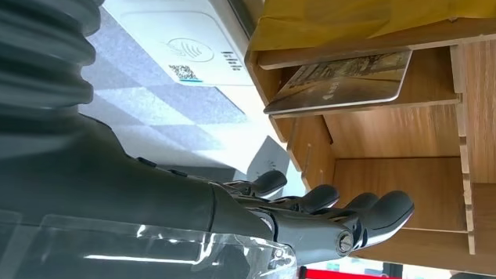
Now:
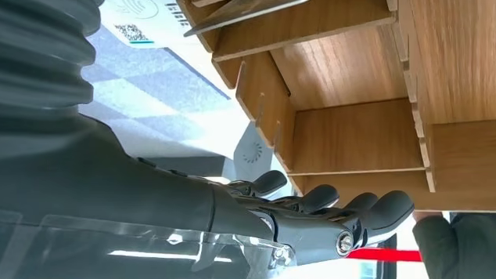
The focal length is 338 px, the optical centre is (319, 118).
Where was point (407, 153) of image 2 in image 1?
[449, 214]
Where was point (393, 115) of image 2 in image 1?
[436, 172]
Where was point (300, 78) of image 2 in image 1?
[344, 130]
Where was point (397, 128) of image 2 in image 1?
[440, 187]
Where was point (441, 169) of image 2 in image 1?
[480, 231]
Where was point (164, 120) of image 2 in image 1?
[180, 129]
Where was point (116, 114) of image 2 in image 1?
[134, 121]
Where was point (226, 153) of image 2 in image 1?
[238, 166]
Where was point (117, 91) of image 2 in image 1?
[137, 98]
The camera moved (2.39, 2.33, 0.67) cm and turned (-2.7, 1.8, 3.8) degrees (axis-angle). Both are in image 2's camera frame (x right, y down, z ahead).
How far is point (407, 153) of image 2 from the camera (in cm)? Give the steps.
Match in image 1: (449, 214)
Lens distortion: small
Without the rotation = (449, 214) rotated by (2.7, -1.8, -3.8) degrees = (441, 188)
Shift in y = 188 − 153 = 35 px
Pixels from centre = 188 − 118 = 70 px
Depth = (focal length × move down − pixels from centre × move ahead) / shift = (338 × 2.33 − 70 × 0.67) / 35 = (787.54 − 46.9) / 35 = 740.64 / 35 = 21.2 cm
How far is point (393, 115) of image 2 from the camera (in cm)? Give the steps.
Match in image 1: (436, 172)
Lens distortion: small
Without the rotation = (436, 172) rotated by (2.7, -1.8, -3.8) degrees = (426, 148)
Shift in x = 426 − 393 = 33 px
Pixels from centre = 426 − 319 = 107 px
Depth = (focal length × move right − pixels from centre × move ahead) / shift = (338 × 2.39 − 107 × 0.67) / 33 = (807.82 − 71.69) / 33 = 736.13 / 33 = 22.3 cm
